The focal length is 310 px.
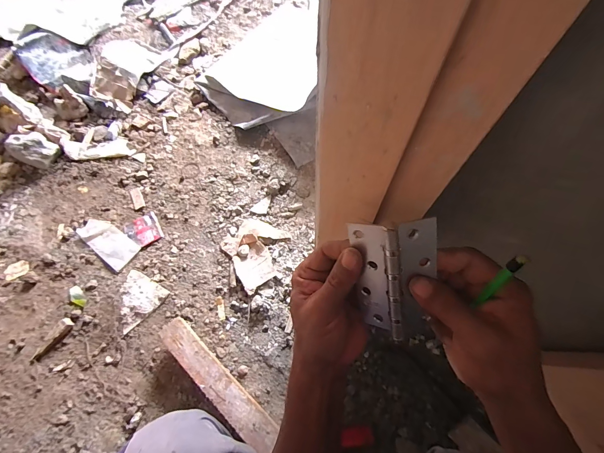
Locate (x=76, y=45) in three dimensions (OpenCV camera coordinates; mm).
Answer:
(-884, -708, 1200)

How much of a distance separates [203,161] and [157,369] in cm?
59.6

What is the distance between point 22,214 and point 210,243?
0.592 meters

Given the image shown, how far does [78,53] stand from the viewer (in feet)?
3.939

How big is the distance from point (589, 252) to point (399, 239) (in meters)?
0.178

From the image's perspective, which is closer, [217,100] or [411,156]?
[411,156]

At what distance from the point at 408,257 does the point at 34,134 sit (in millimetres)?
1235

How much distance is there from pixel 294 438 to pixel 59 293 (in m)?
0.804

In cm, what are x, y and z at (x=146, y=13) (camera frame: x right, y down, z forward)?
(-64.3, -88.2, 126.9)

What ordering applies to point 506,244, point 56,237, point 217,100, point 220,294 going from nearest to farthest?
point 506,244 → point 220,294 → point 56,237 → point 217,100

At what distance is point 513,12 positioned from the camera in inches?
4.81

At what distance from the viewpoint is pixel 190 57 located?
1177 millimetres

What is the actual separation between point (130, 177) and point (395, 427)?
0.989 m

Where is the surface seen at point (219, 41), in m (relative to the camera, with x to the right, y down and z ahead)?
(-0.326, -0.735, 1.217)

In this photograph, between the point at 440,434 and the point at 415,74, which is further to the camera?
the point at 440,434

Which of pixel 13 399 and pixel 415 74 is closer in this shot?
pixel 415 74

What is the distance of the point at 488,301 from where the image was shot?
0.230 meters

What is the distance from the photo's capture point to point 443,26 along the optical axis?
0.131 metres

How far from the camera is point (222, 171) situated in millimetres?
950

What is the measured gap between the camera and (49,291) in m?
0.797

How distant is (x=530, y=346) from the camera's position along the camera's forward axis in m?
0.212

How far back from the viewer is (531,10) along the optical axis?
0.389 feet

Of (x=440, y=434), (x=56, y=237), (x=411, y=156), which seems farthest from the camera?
(x=56, y=237)
